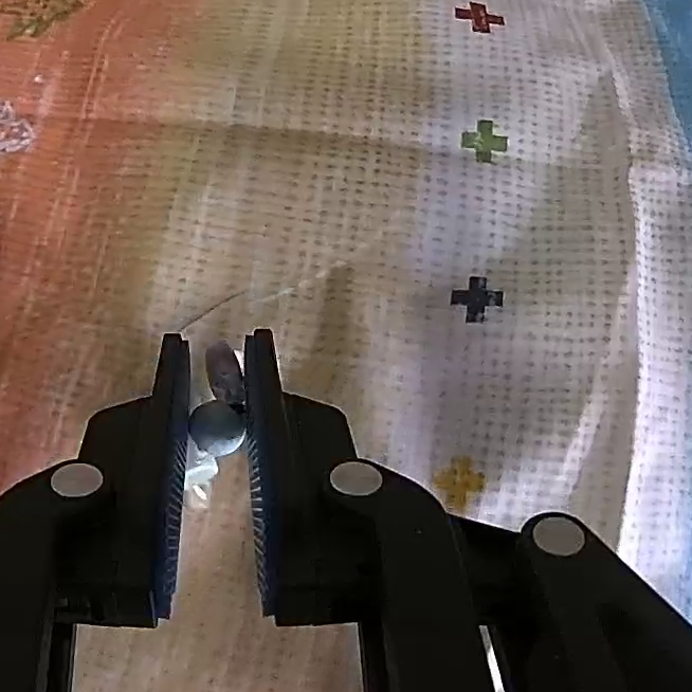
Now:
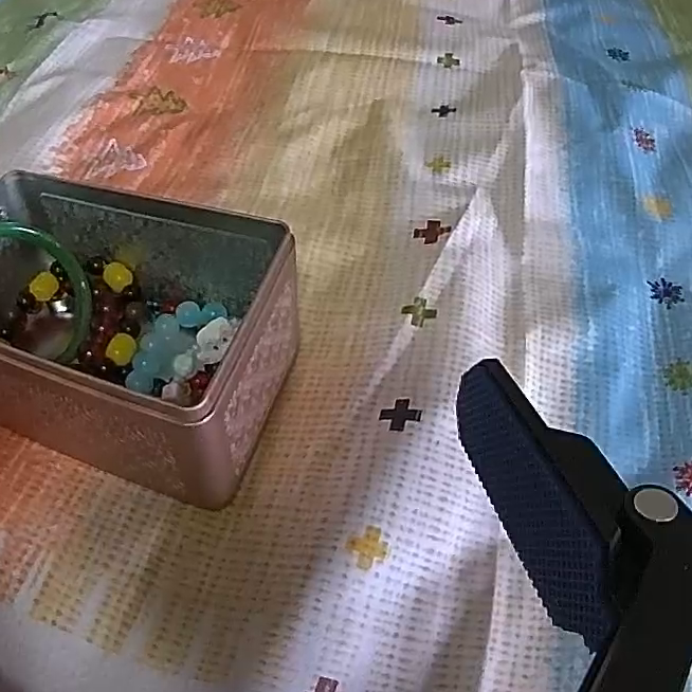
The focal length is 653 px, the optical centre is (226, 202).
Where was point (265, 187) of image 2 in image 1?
hidden
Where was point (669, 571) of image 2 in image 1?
on the gripper
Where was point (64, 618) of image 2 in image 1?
out of view
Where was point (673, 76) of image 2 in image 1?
out of view
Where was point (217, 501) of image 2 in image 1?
out of view
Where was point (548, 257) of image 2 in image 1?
hidden
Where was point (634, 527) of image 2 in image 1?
on the gripper
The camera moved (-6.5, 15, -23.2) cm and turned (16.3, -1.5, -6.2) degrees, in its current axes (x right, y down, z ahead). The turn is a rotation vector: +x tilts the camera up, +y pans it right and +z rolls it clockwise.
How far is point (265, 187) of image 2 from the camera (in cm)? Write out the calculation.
Same point in image 1: hidden, so can't triangulate
Estimated depth ≈ 36.6 cm
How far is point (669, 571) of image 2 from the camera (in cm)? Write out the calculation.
Same point in image 1: it moves with the camera, so can't triangulate
Estimated depth ≈ 5.5 cm
